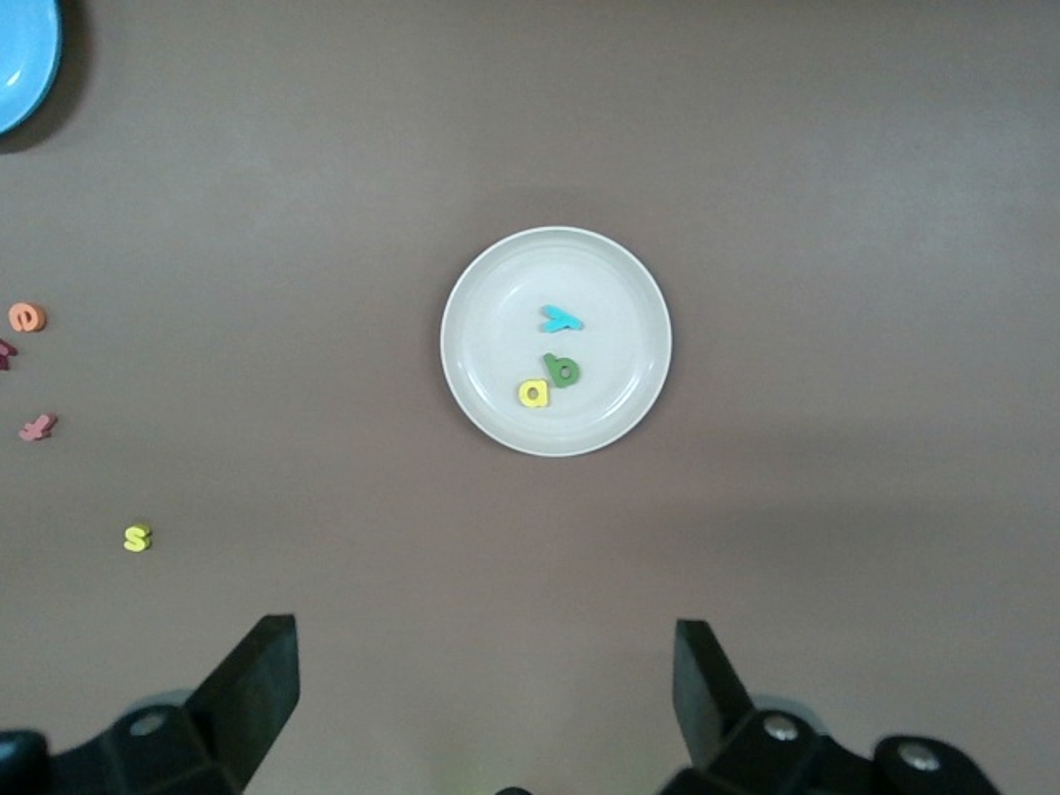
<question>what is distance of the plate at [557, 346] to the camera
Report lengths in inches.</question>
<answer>22.5 inches.</answer>
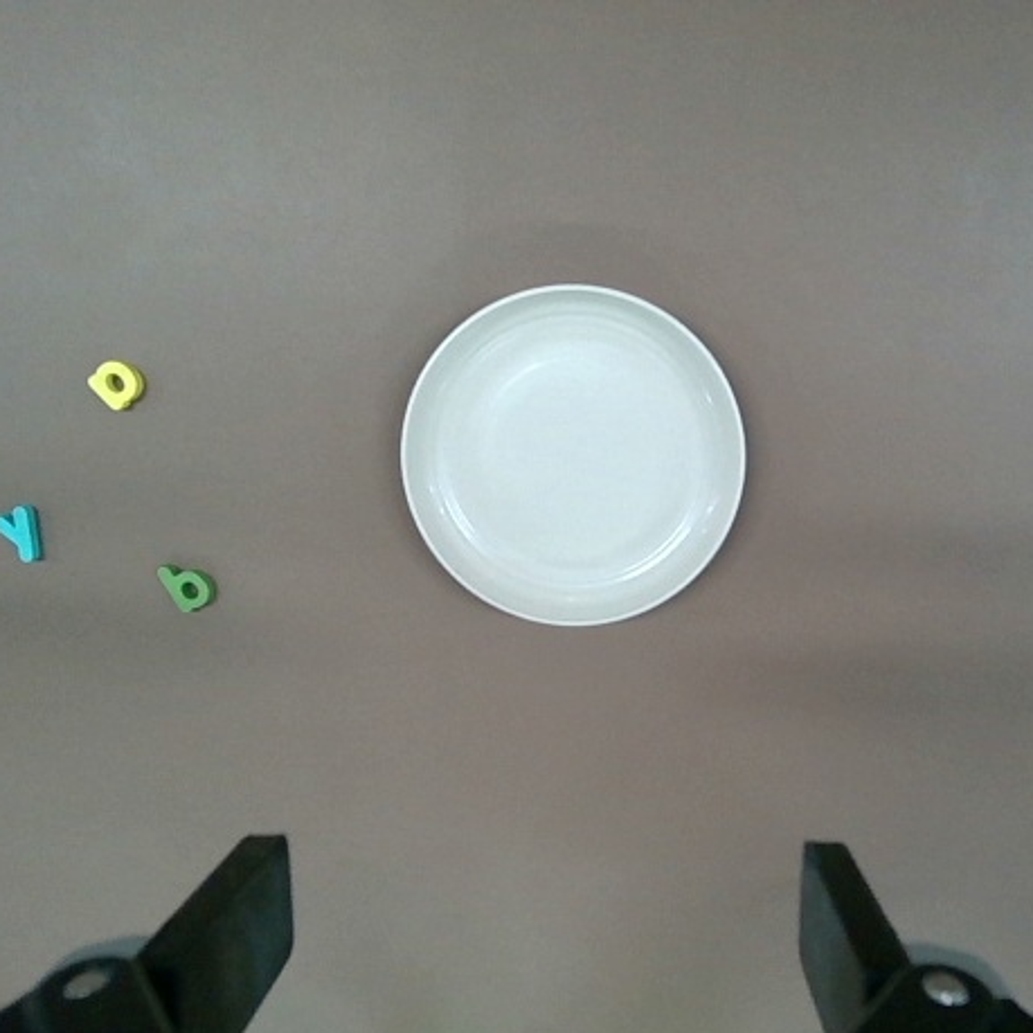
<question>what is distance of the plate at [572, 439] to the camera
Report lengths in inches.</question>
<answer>20.5 inches.</answer>
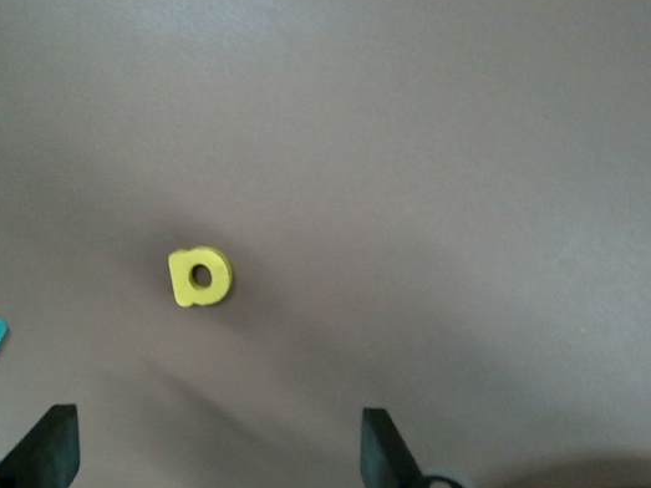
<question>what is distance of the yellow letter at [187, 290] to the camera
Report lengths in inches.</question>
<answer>8.2 inches.</answer>
